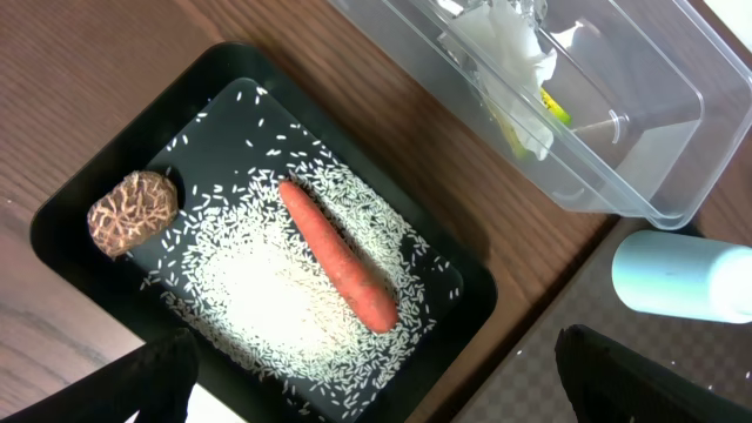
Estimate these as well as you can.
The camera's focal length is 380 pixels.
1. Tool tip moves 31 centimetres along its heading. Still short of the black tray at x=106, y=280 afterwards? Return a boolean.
false
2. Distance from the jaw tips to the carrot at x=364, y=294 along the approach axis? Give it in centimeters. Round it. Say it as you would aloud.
fifteen centimetres
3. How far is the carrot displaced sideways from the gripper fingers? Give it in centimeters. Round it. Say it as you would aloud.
left by one centimetre
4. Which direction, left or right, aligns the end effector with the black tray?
left
